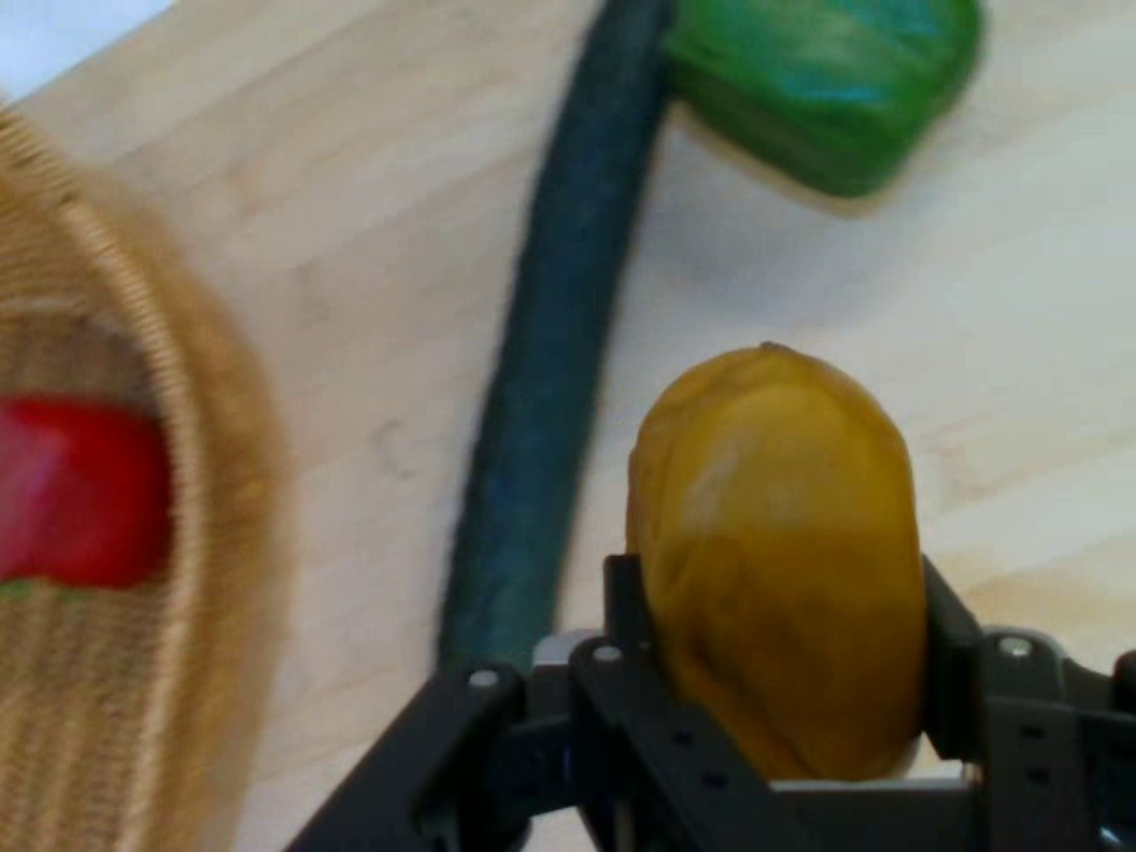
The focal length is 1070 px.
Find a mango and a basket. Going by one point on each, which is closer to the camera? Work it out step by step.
Mango: at (781, 561), depth ≈ 15.0 cm
Basket: at (194, 533), depth ≈ 31.2 cm
Compare the depths: 15.0 < 31.2
Answer: mango
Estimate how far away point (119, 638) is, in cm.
39.8
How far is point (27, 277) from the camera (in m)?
0.417
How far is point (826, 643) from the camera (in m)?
0.150
